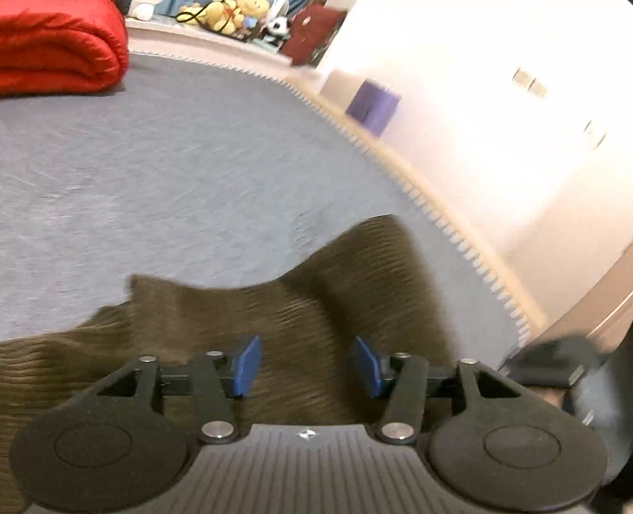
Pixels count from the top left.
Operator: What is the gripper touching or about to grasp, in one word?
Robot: Cloth
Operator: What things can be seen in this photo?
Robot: There is a brown ribbed cloth, a folded red padded item, a purple object, some stuffed toys, a grey bed-like surface and a black gripper with blue tips.
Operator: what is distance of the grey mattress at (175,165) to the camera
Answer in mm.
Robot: approximately 479 mm
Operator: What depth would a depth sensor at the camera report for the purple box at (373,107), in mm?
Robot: approximately 1242 mm
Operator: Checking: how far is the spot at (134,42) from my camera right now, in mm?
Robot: approximately 819 mm
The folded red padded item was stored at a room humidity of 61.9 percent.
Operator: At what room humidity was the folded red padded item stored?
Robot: It was stored at a room humidity of 61.9 percent.
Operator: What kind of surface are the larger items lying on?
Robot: They are lying on a flat, grey, fabric-covered surface that looks like a bed.
